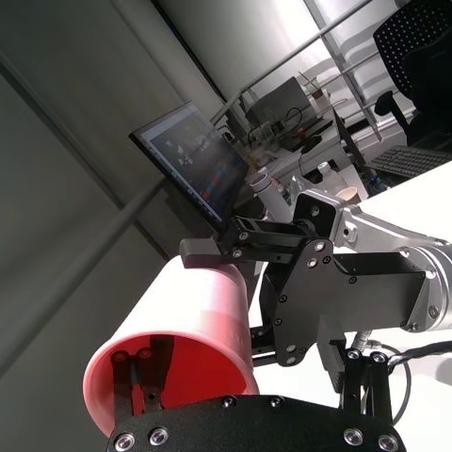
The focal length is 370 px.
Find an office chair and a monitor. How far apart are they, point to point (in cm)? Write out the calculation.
Office chair: at (442, 67), depth ≈ 167.0 cm
Monitor: at (196, 169), depth ≈ 117.7 cm
Difference across the image ≈ 121.1 cm
Depth difference = 167.0 - 117.7 = 49.3 cm
Straight-line distance = √(difference across the image² + depth difference²) = √(121.1² + 49.3²) = 130.8 cm
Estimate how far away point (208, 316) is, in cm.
13.8
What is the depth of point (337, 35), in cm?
265.2
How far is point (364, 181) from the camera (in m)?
1.34
